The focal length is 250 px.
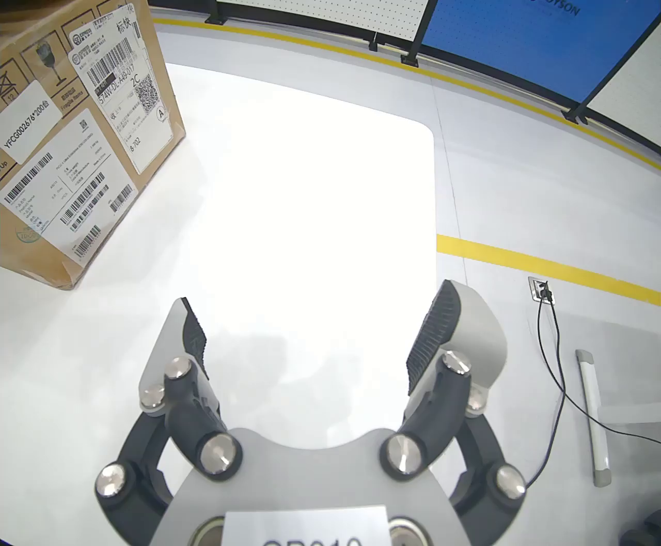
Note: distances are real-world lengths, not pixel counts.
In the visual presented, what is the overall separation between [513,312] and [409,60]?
200.2 cm

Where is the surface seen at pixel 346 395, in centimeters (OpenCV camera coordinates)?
(1.9, 10.8, 21.3)

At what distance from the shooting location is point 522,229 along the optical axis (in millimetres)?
1224

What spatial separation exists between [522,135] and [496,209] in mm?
897

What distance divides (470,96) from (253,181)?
2.22 metres

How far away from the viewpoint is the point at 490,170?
1.41 meters

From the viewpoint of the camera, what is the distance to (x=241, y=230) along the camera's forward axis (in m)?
0.27

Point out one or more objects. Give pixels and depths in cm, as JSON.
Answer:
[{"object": "box", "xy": [77, 154], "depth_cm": 18.9}]

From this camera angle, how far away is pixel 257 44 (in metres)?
1.63

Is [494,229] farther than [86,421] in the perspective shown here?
Yes

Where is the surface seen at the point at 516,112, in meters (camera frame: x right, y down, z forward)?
(1.477, -1.206, 1.788)

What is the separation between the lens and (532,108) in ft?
6.11

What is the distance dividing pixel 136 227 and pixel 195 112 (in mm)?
201

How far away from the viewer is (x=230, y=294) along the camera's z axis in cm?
23.7

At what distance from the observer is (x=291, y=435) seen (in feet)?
0.64

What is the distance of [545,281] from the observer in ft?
3.40

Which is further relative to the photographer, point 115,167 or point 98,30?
point 115,167

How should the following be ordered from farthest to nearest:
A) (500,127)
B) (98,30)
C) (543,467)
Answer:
(500,127)
(543,467)
(98,30)
